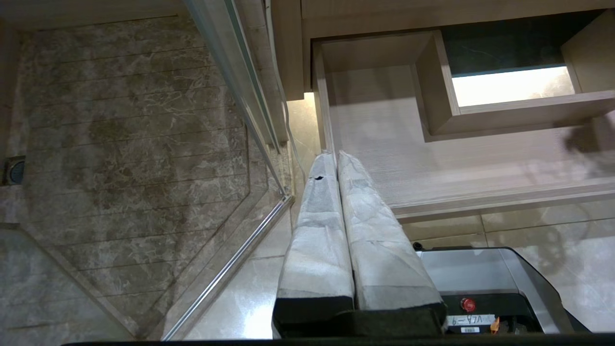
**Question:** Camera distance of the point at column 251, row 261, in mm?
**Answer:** 921mm

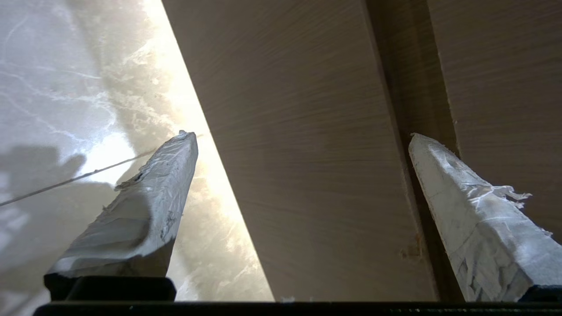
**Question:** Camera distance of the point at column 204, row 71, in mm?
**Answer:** 319mm

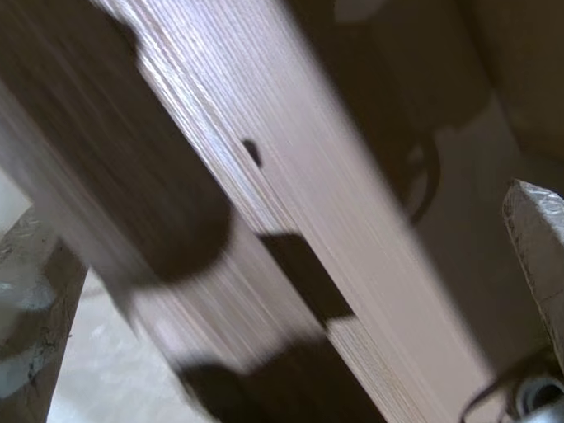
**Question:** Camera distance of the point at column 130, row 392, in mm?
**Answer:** 537mm

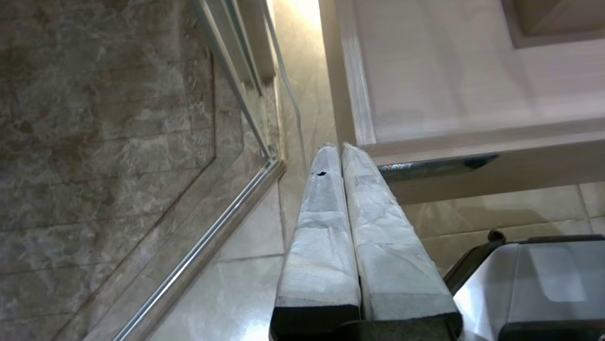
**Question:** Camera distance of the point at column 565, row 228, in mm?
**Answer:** 641mm

